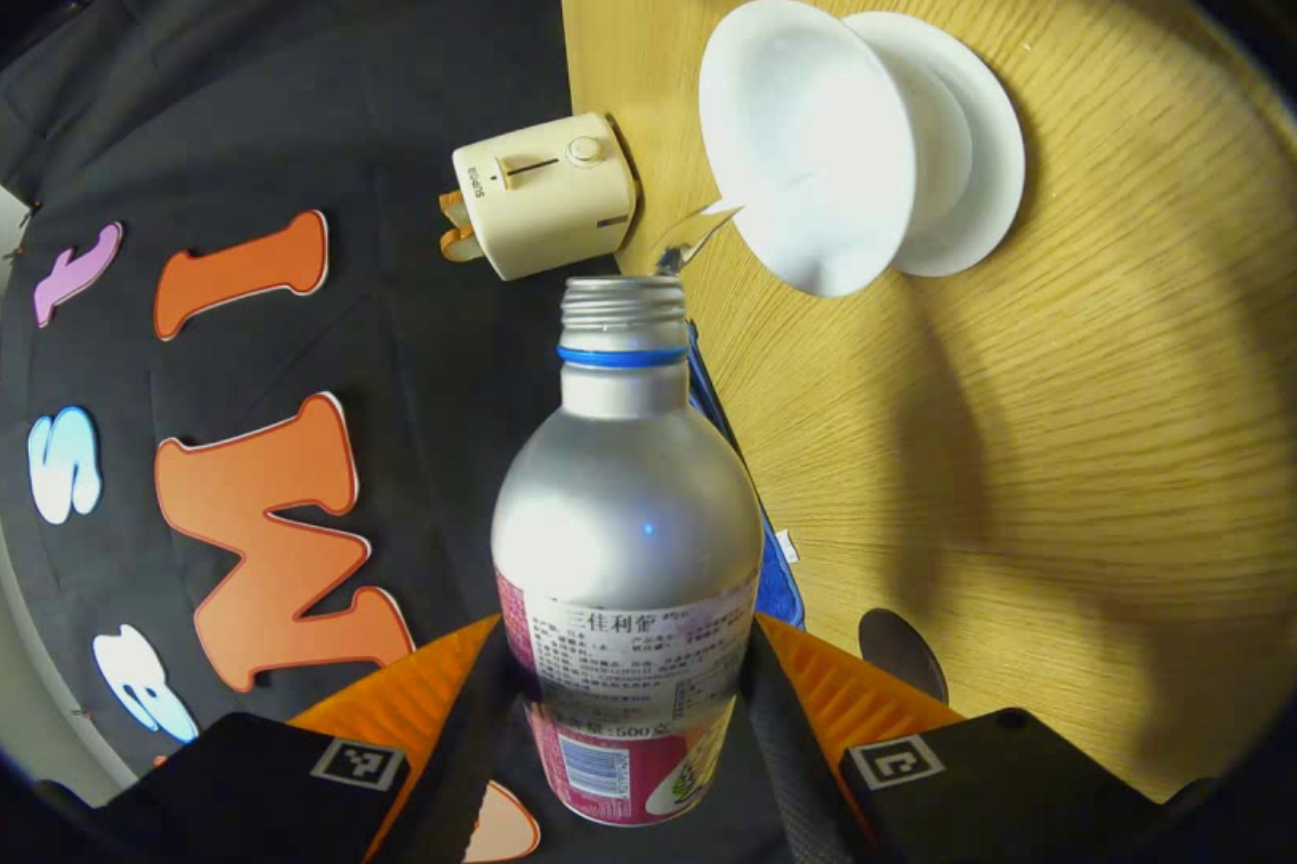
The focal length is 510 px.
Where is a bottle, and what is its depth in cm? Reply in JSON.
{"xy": [625, 510], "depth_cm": 9.1}
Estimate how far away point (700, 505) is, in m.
0.095
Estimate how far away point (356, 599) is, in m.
0.474
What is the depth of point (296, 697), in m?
0.434
